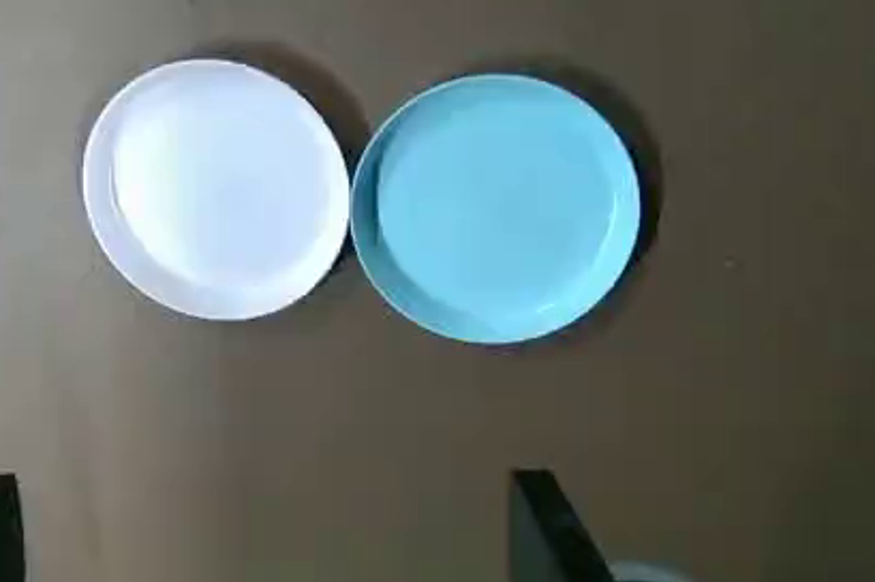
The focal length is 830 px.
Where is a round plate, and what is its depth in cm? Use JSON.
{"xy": [497, 210], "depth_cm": 54.6}
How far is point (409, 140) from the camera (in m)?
0.539
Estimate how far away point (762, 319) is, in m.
0.546
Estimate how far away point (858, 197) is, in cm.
51.3
